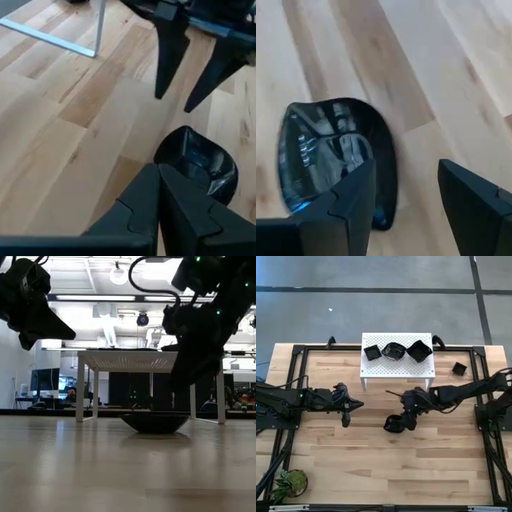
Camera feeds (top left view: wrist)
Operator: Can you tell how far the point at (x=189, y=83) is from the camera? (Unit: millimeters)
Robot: about 429 mm
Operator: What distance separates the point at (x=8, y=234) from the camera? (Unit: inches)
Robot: about 8.8 in
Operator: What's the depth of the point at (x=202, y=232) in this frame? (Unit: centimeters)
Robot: about 6.0 cm
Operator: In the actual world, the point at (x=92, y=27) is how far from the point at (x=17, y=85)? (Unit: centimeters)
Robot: about 19.7 cm
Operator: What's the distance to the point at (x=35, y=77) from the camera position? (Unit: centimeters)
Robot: about 36.4 cm
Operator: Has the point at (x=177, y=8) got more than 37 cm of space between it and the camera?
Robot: no
